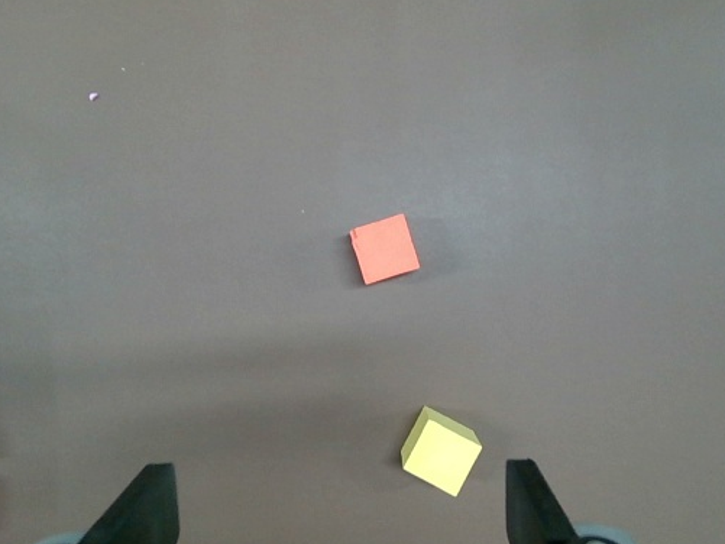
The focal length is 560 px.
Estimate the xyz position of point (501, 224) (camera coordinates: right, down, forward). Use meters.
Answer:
(0.158, -0.054, 0.633)

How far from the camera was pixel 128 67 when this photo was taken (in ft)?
2.095

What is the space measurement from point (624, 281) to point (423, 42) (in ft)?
1.173

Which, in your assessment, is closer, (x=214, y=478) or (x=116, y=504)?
(x=116, y=504)

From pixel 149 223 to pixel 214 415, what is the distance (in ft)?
0.758

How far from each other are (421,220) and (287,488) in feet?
1.121

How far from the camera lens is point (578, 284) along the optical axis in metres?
0.633

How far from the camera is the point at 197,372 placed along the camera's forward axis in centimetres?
64.3

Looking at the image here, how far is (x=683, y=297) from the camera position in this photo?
630 mm

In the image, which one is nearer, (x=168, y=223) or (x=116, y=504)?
(x=116, y=504)

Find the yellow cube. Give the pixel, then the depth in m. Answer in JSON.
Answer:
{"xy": [442, 452], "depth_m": 0.580}

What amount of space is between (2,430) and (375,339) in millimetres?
439

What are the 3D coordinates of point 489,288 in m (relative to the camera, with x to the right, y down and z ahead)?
(0.145, 0.019, 0.635)

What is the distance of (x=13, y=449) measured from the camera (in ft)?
2.130

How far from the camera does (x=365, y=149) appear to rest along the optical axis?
2.085 feet

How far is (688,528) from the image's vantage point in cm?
63.4

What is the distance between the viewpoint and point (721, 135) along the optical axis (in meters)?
0.626
